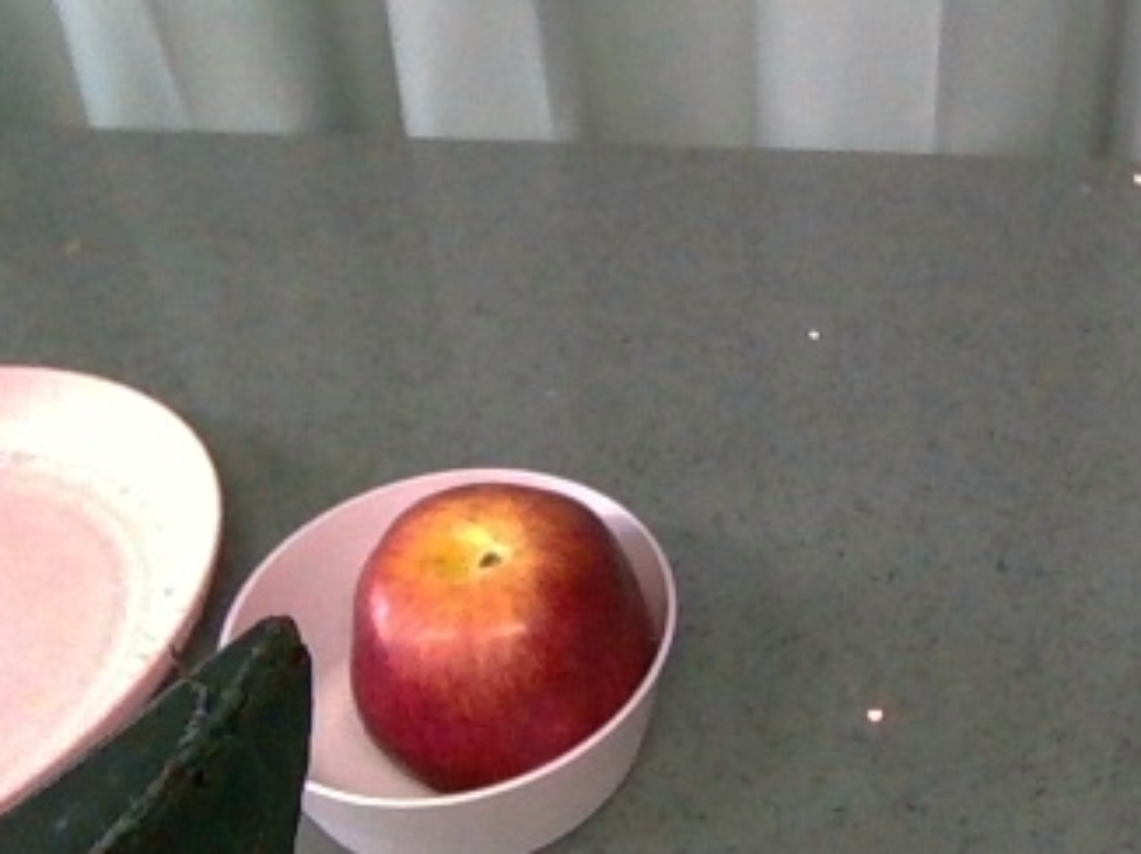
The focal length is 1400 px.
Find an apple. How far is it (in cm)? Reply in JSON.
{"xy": [502, 624], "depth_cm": 34.2}
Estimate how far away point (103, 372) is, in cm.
55.1
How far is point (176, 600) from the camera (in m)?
0.419
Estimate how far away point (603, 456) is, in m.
0.503
